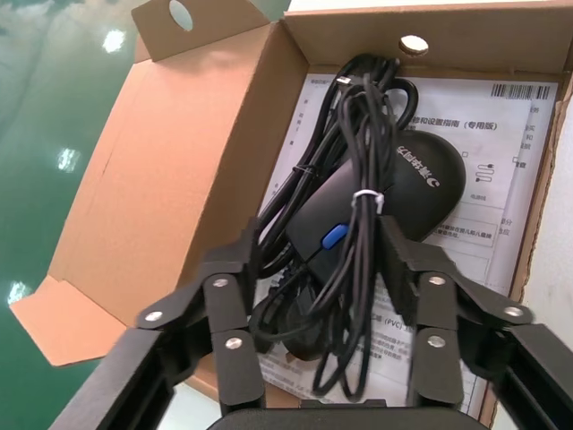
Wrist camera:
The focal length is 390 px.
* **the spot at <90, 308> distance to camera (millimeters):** 264
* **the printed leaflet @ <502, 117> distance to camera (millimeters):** 228
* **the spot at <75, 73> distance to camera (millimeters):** 498
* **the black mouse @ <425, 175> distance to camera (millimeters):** 207
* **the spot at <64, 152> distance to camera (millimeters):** 452
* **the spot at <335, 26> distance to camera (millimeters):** 252
